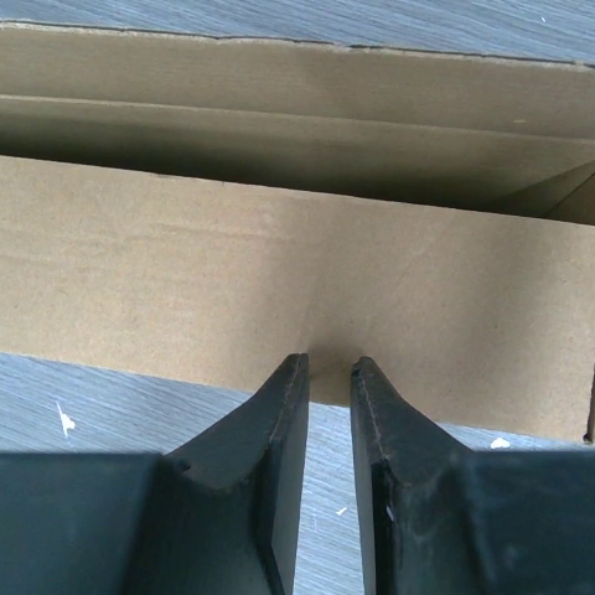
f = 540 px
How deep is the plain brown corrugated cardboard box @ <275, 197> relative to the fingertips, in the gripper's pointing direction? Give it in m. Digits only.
0.037
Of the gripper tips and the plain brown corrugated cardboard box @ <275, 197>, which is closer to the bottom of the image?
the gripper tips
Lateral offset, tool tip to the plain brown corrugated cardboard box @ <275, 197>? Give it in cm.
left by 1.4
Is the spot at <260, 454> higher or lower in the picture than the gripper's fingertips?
lower
